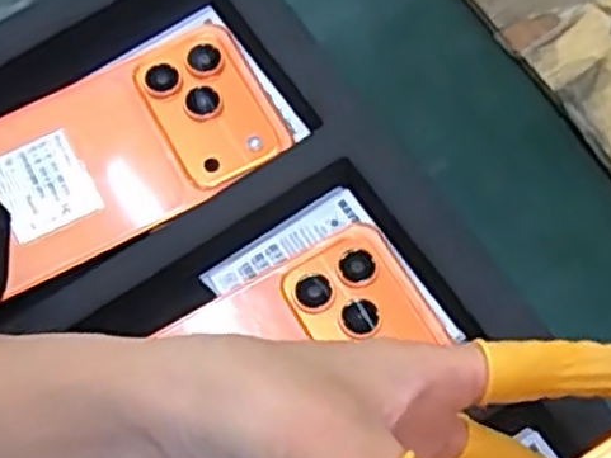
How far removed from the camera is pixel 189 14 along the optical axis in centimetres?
39.9

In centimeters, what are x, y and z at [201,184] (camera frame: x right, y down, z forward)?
(-4.4, -1.8, 36.2)

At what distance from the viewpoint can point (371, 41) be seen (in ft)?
1.356

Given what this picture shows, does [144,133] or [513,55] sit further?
[513,55]

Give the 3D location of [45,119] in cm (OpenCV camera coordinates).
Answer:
(-11.2, -4.7, 37.3)

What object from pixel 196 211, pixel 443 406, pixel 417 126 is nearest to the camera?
pixel 443 406

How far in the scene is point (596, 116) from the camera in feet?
1.281

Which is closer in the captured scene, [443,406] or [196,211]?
[443,406]

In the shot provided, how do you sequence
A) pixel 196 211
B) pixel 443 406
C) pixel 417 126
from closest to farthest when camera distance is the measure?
pixel 443 406 → pixel 196 211 → pixel 417 126

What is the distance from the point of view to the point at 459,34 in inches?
16.45

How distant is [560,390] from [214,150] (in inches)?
6.96

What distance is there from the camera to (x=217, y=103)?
37.4cm

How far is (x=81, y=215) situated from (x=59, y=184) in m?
0.017

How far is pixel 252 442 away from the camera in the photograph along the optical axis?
0.677ft

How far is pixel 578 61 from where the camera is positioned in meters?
0.401

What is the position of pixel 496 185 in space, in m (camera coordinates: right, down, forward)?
(0.083, -0.019, 0.387)

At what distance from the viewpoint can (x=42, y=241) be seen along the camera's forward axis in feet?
1.145

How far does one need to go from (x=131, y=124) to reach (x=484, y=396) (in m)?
0.196

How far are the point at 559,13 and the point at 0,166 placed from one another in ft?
0.854

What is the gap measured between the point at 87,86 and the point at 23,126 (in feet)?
0.106

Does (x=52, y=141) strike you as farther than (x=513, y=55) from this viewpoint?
No

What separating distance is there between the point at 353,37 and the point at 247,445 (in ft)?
0.822

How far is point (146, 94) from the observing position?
375 millimetres
